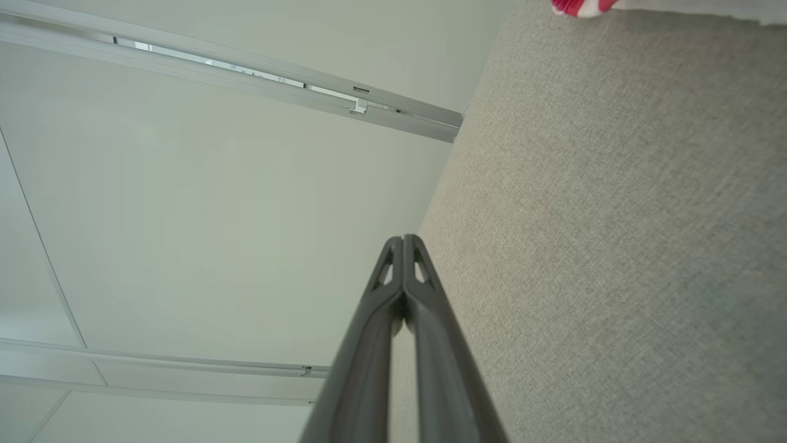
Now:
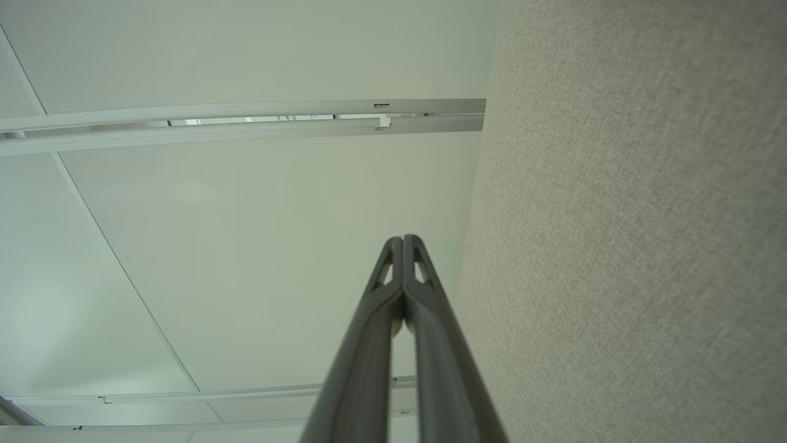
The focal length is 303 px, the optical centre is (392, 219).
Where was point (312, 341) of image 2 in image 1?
[229, 314]
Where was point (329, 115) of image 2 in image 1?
[300, 83]
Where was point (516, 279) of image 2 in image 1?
[459, 283]
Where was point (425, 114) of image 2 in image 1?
[398, 111]
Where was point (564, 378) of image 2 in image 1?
[486, 380]
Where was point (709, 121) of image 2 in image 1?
[668, 174]
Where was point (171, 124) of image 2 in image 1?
[116, 42]
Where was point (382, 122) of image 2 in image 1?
[357, 106]
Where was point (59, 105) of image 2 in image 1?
out of view
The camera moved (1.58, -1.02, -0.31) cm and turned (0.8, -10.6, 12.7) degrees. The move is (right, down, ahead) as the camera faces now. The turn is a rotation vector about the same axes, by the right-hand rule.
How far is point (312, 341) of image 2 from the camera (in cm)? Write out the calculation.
Same point in image 1: (229, 314)
Lens distortion: small
Without the rotation = (229, 314) rotated by (-0.8, 10.6, -12.7) degrees = (317, 337)
Parallax in x = 317 - 312 = 5 px, too small to triangulate
Estimated depth ≈ 93.9 cm
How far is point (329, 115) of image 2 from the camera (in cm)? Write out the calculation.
Same point in image 1: (300, 83)
Lens distortion: small
Without the rotation = (300, 83) rotated by (-0.8, 10.6, -12.7) degrees = (333, 110)
Parallax in y = 110 - 115 = -5 px, too small to triangulate
Estimated depth ≈ 63.3 cm
